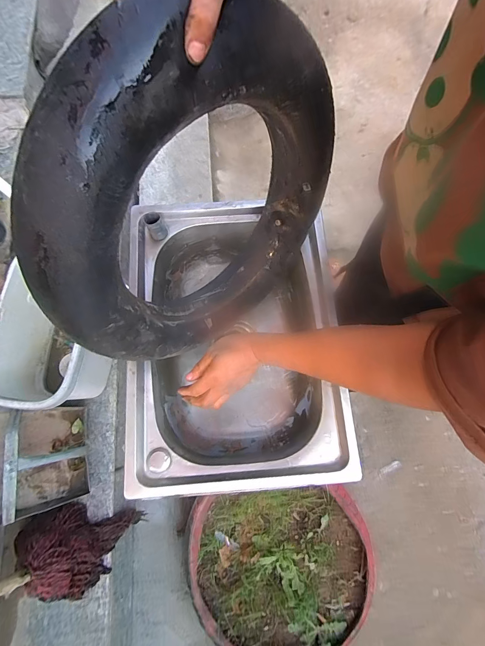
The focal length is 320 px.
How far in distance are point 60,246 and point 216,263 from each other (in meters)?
0.42

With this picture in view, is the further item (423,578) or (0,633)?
(423,578)

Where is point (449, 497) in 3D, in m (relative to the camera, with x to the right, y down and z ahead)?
(0.734, 0.618, 1.142)

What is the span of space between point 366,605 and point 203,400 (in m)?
0.89

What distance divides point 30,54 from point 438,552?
7.241ft

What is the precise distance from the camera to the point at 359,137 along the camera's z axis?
5.187 ft

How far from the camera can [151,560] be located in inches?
40.57

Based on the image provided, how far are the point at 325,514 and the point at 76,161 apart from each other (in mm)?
1109

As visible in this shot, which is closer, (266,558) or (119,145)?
(119,145)

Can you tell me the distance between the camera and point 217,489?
49.8cm

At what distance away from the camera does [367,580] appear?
3.109ft

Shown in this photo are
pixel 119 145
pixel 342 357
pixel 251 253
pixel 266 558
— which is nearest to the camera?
pixel 119 145

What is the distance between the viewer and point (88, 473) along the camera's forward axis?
36.52 inches

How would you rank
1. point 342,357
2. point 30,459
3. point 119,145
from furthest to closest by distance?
point 30,459
point 342,357
point 119,145

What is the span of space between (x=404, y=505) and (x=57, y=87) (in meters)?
1.42

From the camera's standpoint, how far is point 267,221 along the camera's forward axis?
0.56 m

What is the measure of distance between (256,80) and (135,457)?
1.713 feet

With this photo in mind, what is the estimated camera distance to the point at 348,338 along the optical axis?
383mm

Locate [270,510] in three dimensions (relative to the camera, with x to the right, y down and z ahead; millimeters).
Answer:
(89, 592, 1014)

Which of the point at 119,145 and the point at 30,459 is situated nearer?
the point at 119,145

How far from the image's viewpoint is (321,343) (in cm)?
39.8

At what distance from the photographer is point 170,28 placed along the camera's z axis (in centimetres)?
24.8

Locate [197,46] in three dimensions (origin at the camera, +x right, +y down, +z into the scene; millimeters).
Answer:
(-36, -220, 256)
